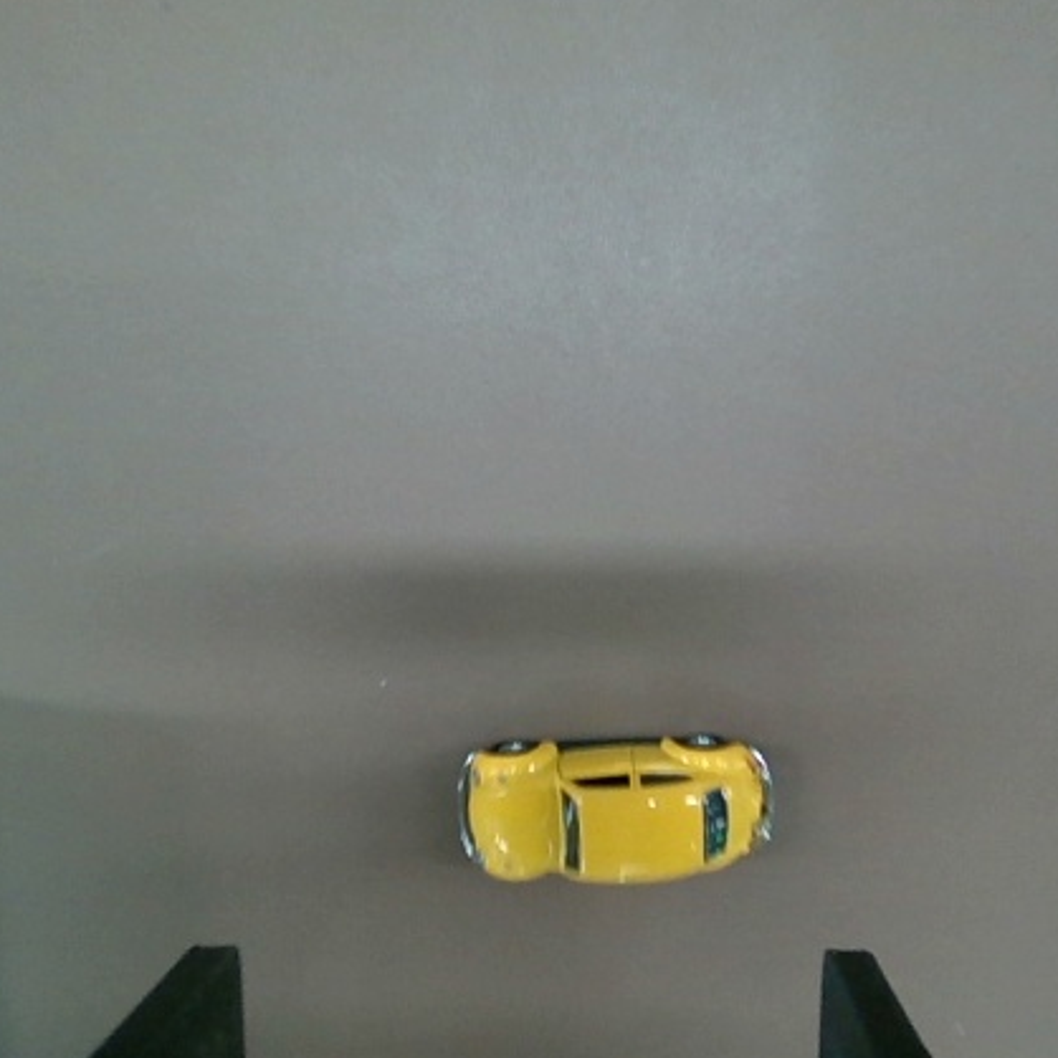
Not the length, the width: how wide is the yellow beetle car? (in inches)
1.9 inches.
Along whichever side is longest, how long is the yellow beetle car? (in inches)
4.4 inches.
